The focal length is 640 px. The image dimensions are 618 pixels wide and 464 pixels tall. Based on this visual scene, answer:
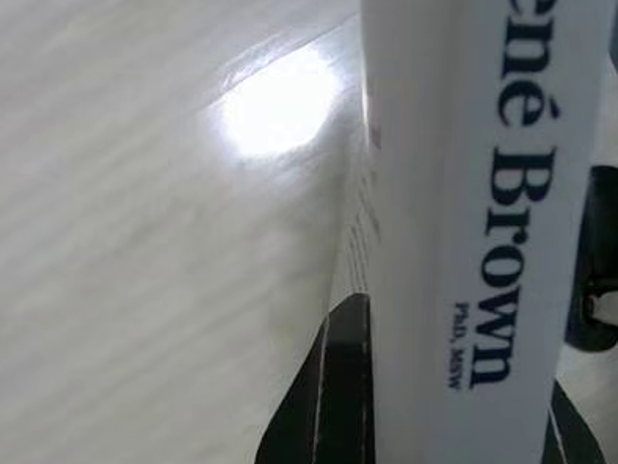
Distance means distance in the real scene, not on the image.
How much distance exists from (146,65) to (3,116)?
5.74 inches

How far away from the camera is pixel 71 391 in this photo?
66.5 centimetres

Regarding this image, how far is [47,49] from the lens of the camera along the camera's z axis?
0.646 meters

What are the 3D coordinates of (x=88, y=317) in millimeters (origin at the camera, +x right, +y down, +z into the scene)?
(-218, 86, 662)

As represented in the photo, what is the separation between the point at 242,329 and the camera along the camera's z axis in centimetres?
65.9

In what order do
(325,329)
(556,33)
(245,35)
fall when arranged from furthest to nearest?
(245,35), (325,329), (556,33)

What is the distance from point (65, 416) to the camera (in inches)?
26.24

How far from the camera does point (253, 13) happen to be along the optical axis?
637 millimetres

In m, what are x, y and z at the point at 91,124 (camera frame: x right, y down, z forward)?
(-0.210, -0.105, 0.652)

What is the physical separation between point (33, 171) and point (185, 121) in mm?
156

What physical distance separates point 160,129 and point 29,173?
13.5cm

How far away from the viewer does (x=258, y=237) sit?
2.144 ft

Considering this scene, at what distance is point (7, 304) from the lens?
66.1 centimetres

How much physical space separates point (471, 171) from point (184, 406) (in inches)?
25.71

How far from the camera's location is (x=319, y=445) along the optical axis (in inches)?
2.68

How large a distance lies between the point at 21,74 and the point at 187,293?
0.867ft

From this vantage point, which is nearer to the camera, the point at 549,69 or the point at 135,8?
the point at 549,69

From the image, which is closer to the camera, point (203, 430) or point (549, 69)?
point (549, 69)

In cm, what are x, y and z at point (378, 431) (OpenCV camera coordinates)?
(0.7, 2.1, 6.5)

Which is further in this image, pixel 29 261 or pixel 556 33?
pixel 29 261

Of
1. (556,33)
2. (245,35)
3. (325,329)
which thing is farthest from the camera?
(245,35)

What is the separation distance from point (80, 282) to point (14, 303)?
0.067m

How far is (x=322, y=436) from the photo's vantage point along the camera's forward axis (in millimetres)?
69
